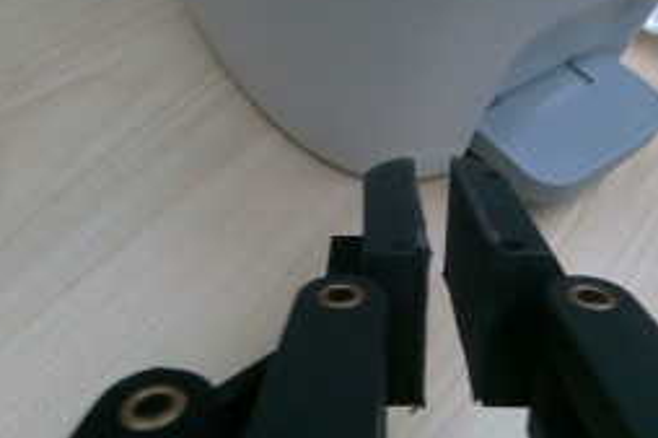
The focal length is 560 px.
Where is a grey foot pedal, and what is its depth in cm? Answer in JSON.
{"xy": [573, 120], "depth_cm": 19.0}
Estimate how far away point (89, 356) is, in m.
0.158
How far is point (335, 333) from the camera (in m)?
0.065
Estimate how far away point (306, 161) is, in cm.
20.3
